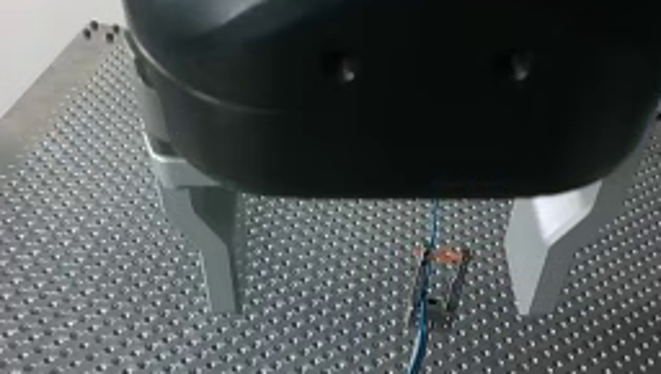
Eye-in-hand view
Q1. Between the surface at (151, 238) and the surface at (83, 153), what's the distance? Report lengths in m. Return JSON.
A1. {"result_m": 0.165}

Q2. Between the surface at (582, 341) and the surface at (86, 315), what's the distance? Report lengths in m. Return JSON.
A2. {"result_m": 0.419}

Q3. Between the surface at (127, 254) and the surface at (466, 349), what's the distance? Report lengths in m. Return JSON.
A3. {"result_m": 0.310}

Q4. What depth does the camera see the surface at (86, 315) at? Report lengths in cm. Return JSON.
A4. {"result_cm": 63.0}

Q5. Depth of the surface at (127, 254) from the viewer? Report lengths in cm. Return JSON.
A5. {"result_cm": 70.2}

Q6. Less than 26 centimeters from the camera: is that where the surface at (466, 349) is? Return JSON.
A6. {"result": false}

